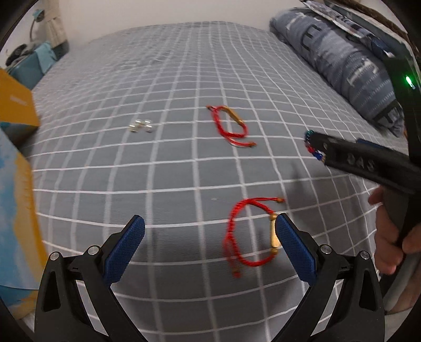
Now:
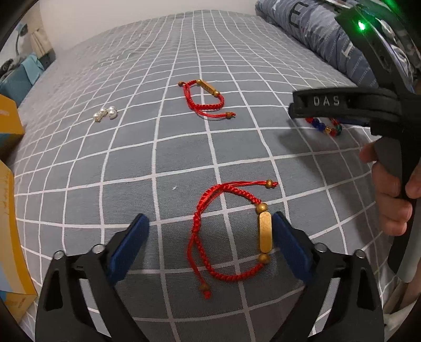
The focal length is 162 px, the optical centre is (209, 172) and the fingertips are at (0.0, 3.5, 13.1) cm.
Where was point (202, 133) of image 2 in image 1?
[231, 158]
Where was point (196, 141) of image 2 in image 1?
[227, 164]
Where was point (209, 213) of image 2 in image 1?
[239, 218]
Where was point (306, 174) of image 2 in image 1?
[304, 194]
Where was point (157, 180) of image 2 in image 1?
[199, 192]
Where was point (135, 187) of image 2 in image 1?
[181, 196]
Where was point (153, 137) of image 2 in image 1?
[192, 156]
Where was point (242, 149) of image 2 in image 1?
[262, 173]
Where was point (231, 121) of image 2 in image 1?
[252, 149]
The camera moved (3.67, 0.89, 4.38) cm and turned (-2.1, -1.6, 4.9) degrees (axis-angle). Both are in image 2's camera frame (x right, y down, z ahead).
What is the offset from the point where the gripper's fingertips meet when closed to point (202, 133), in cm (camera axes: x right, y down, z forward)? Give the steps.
Same point in image 1: (231, 158)
Lens distortion: small
Corrected for the turn = (231, 158) rotated by (2.1, 1.6, -4.9) degrees = (234, 150)
Parallax in x = 234 - 202 = 32 px
Pixels from centre = 234 - 209 = 25 px
Depth = (focal length · move right - pixels from centre · move ahead) / parallax = (162 · 3.67 - 25 · 4.38) / 32 = (594.54 - 109.5) / 32 = 485.04 / 32 = 15.2 cm
Right of the camera = (x - centre x) · depth / focal length = (202 - 209) · 15.2 / 162 = -0.7 cm
Down from the camera = (y - centre y) · depth / focal length = (133 - 172) · 15.2 / 162 = -3.7 cm
From the fingertips = (right, down, depth) - fingertips = (-0.7, -3.7, 15.2) - (0.0, 3.5, 13.1) = (-0.7, -7.2, 2.1) cm
If I closed now, would that point be between the fingertips? no
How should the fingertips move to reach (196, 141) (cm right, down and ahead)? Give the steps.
Same point in image 1: (227, 164)
Lens distortion: small
Corrected for the turn = (227, 164) rotated by (2.1, 1.6, -4.9) degrees = (231, 156)
Parallax in x = 231 - 196 = 35 px
Pixels from centre = 231 - 209 = 22 px
Depth = (focal length · move right - pixels from centre · move ahead) / parallax = (162 · 3.67 - 22 · 4.38) / 35 = (594.54 - 96.36) / 35 = 498.18 / 35 = 14.2 cm
Right of the camera = (x - centre x) · depth / focal length = (196 - 209) · 14.2 / 162 = -1.1 cm
Down from the camera = (y - centre y) · depth / focal length = (141 - 172) · 14.2 / 162 = -2.7 cm
From the fingertips = (right, down, depth) - fingertips = (-1.1, -2.7, 14.2) - (0.0, 3.5, 13.1) = (-1.1, -6.2, 1.1) cm
If I closed now, would that point be between the fingertips? no
